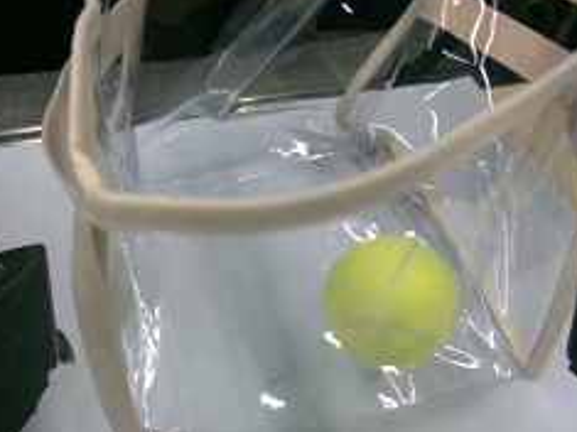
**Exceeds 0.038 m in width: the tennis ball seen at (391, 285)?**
yep

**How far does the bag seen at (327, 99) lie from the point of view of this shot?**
0.429 m

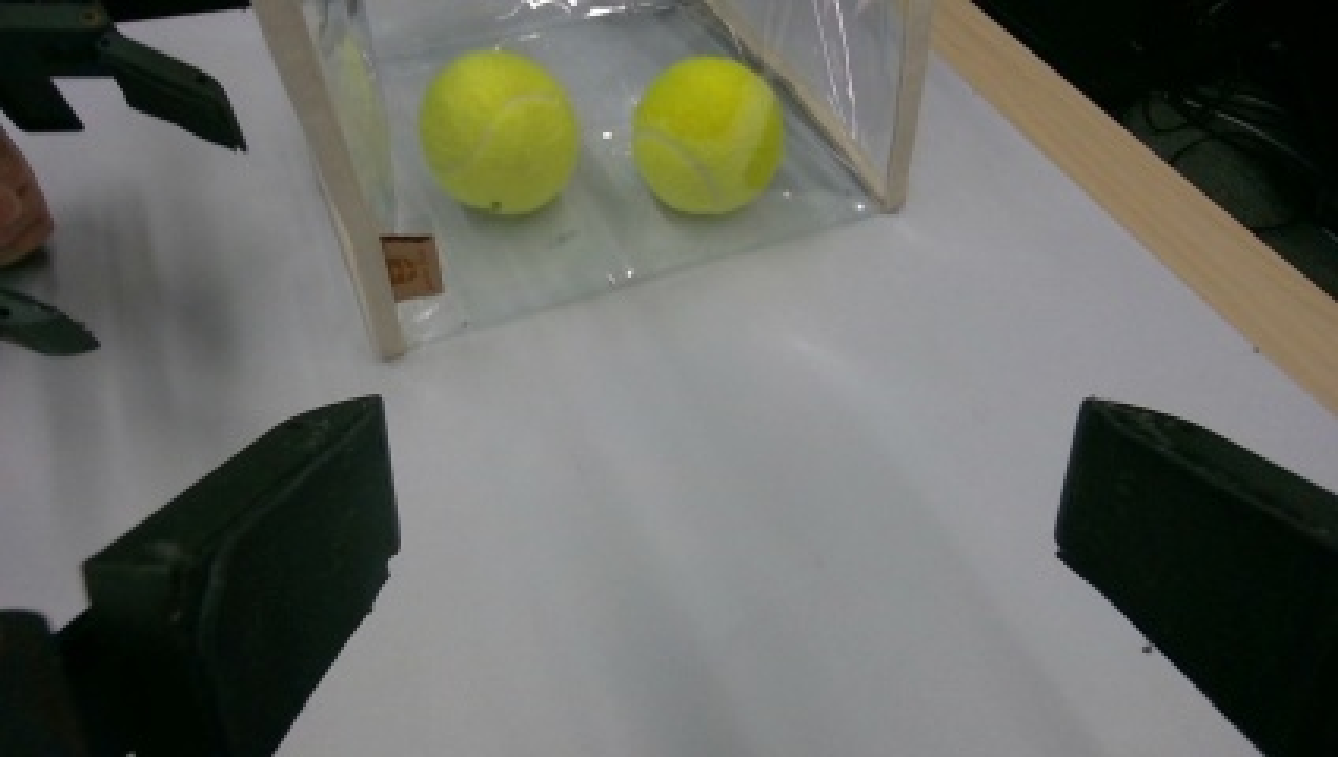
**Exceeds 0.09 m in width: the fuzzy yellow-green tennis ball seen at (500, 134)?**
nope

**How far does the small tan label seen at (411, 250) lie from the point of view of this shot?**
0.233 m

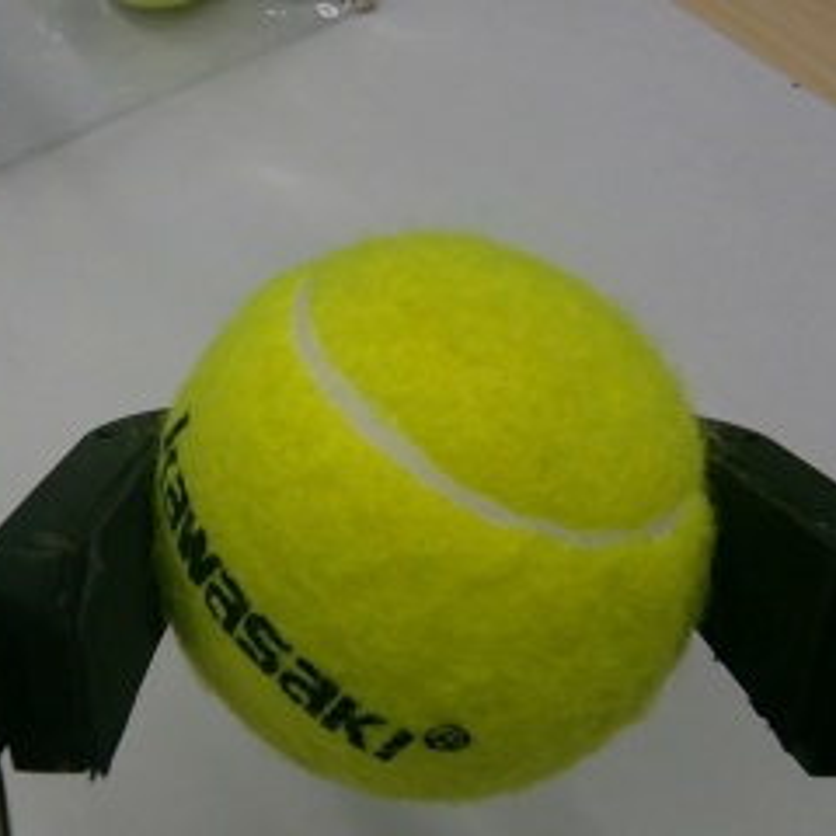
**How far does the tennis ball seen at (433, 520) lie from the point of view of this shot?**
0.067 m

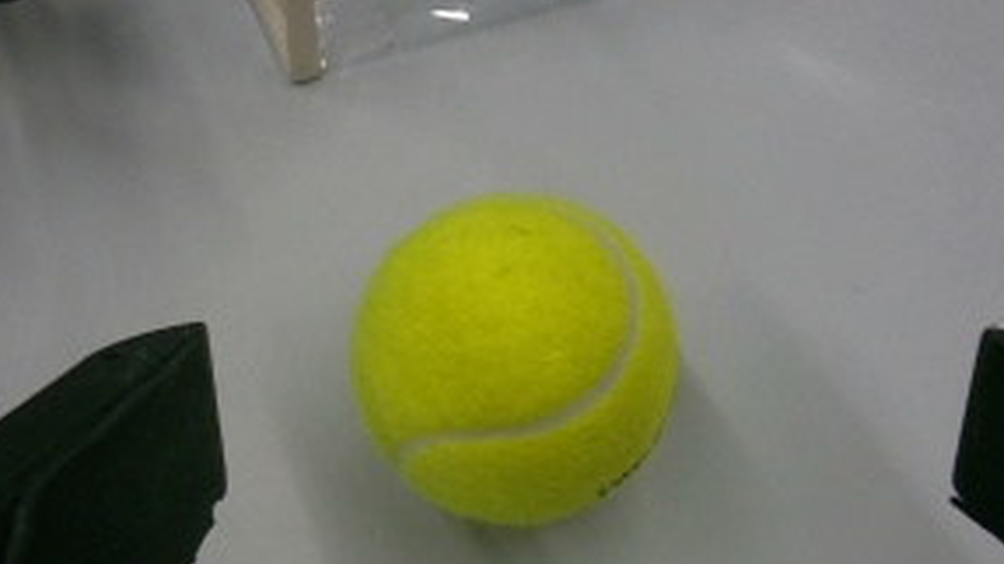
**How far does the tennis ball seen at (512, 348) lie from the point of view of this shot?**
0.126 m

